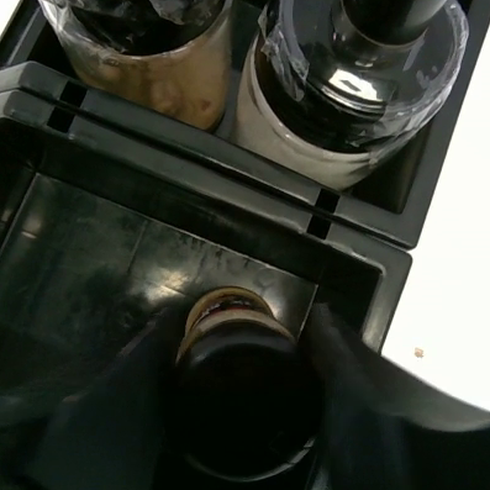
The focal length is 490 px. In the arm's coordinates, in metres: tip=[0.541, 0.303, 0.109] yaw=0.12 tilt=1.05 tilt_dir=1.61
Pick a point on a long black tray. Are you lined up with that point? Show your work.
Long black tray: pixel (389, 205)
Spot straight below the gripper: (244, 318)
Offset right in the image ≈ 0.052 m
Offset up in the image ≈ 0.042 m
Image right, in the arm's axes = (cos(yaw), sin(yaw)) = (cos(0.12), sin(0.12)) = (0.993, 0.120)
Image up, in the arm's axes = (-sin(yaw), cos(yaw)) = (-0.120, 0.993)
Move = offset right · image right + offset up · image up = 0.052 · (0.993, 0.120) + 0.042 · (-0.120, 0.993) = (0.047, 0.048) m
Goal = tip + move = (0.541, 0.303) + (0.047, 0.048) = (0.588, 0.351) m
Distance to move = √(0.047² + 0.048²) = 0.067 m
Lined up (within 0.02 m)? 0.067 ≥ 0.02, so no
